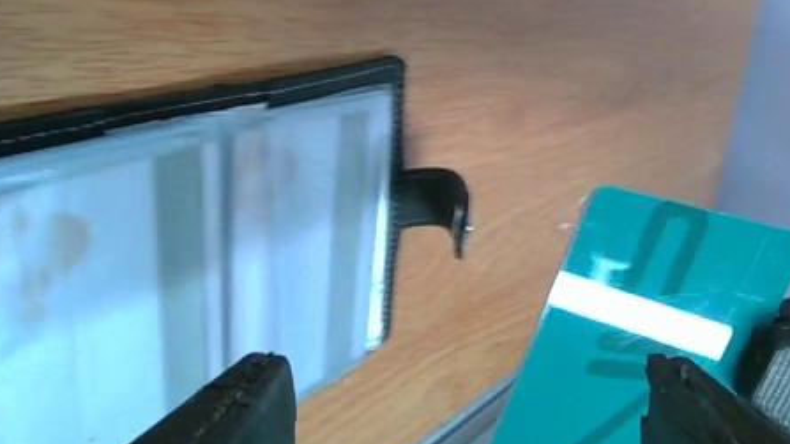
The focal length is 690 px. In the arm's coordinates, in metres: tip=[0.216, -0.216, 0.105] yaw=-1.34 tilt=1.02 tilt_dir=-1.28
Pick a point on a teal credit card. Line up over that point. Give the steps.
Teal credit card: at (658, 276)
Where the gripper would land: (103, 224)
Offset right in the picture ~ 0.043 m
Offset up in the picture ~ 0.000 m
Picture right, in the arm's axes = (cos(yaw), sin(yaw)) = (cos(-1.34), sin(-1.34)) = (0.229, -0.973)
Picture up, in the arm's axes = (-sin(yaw), cos(yaw)) = (0.973, 0.229)
Move = offset right * picture right + offset up * picture up = 0.043 * (0.229, -0.973) + 0.000 * (0.973, 0.229) = (0.010, -0.042) m
Goal = tip + move = (0.216, -0.216) + (0.010, -0.042) = (0.226, -0.258) m
Length of the move = sqrt(0.010**2 + (-0.042)**2) = 0.043 m
Lined up already (within 0.02 m)? 0.043 >= 0.02, so no
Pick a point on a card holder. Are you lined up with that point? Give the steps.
Card holder: at (101, 257)
Where the gripper would land: (103, 224)
Offset right in the picture ~ -0.003 m
Offset up in the picture ~ -0.007 m
Picture right, in the arm's axes = (cos(yaw), sin(yaw)) = (cos(-1.34), sin(-1.34)) = (0.229, -0.973)
Picture up, in the arm's axes = (-sin(yaw), cos(yaw)) = (0.973, 0.229)
Move = offset right * picture right + offset up * picture up = -0.003 * (0.229, -0.973) + (-0.007) * (0.973, 0.229) = (-0.007, 0.001) m
Goal = tip + move = (0.216, -0.216) + (-0.007, 0.001) = (0.209, -0.215) m
Length of the move = sqrt((-0.007)**2 + 0.001**2) = 0.007 m
Lined up (within 0.02 m)? 0.007 < 0.02, so yes
